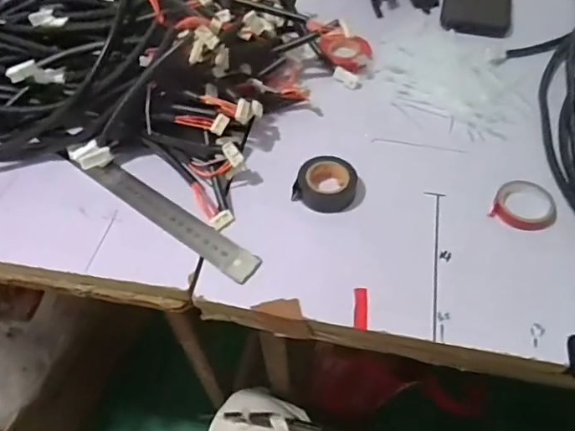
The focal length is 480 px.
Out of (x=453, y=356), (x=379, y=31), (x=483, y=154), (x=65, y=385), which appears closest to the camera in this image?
(x=453, y=356)

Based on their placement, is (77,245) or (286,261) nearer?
(77,245)

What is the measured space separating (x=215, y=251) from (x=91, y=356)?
738mm

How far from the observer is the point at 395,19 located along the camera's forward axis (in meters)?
0.577

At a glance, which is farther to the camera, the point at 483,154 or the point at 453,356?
the point at 483,154

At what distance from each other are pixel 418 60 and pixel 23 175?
41.7 cm

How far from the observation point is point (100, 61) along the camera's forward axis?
0.421 metres

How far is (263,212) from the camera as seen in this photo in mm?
476

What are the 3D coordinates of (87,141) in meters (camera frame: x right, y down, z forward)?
(-0.186, -0.069, 0.446)

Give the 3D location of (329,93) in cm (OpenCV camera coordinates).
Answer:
(4.4, -12.7, 50.0)

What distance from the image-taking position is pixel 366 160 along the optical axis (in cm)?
46.8

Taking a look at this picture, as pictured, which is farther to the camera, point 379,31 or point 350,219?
point 379,31

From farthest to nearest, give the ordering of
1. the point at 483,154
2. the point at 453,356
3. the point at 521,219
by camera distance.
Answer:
the point at 483,154
the point at 521,219
the point at 453,356

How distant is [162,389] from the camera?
1088mm

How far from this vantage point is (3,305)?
98.6 cm

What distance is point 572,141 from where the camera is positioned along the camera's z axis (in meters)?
0.446

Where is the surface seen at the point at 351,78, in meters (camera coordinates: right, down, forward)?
(0.068, -0.144, 0.504)

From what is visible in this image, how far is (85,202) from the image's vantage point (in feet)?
1.374

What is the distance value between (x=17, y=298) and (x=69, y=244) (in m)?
0.725

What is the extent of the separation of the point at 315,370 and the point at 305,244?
0.448 m

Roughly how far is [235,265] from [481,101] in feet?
0.981

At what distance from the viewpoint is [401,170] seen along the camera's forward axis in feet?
1.515

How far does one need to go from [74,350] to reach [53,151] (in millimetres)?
628
